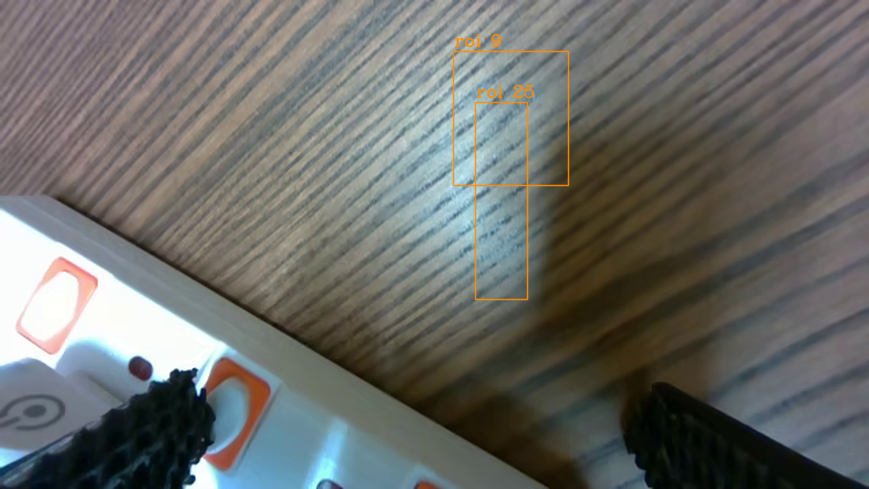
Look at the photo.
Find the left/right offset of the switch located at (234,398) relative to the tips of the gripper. 1.8 inches to the left
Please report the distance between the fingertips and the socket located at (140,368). about 2.8 inches
